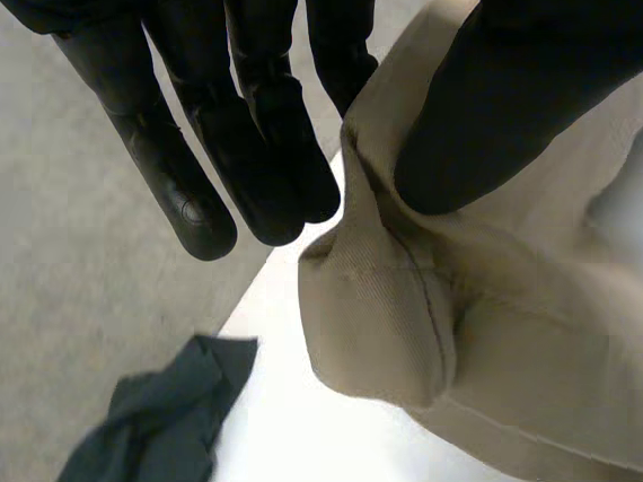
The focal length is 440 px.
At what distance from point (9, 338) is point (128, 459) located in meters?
0.300

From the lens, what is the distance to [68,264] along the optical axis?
0.676 metres

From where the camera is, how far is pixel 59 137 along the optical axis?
0.665 meters

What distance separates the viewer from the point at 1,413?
0.641 metres

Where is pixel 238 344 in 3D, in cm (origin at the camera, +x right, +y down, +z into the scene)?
(-12.1, 15.2, 64.5)

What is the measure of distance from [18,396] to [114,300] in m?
0.189

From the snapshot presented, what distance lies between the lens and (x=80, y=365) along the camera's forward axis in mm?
688

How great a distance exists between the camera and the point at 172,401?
0.527m

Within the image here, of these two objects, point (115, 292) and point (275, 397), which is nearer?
point (275, 397)

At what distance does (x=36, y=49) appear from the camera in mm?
647

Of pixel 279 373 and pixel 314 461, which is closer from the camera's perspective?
pixel 314 461

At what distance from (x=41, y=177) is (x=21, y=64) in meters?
0.163

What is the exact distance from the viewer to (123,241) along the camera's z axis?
71.3 centimetres

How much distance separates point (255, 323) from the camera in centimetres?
69.1

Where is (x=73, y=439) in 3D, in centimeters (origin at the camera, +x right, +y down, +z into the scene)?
(-39.1, 31.4, 68.7)

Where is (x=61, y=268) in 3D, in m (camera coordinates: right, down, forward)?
(-0.398, 0.041, 0.672)

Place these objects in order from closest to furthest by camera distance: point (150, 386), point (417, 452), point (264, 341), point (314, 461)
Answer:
1. point (417, 452)
2. point (314, 461)
3. point (150, 386)
4. point (264, 341)

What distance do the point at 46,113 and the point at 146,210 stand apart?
198mm

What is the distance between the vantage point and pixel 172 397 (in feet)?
1.731

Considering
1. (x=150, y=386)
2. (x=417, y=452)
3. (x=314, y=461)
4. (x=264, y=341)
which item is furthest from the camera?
(x=264, y=341)

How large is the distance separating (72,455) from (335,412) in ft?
1.001

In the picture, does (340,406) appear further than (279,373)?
No

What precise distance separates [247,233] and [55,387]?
0.392 meters
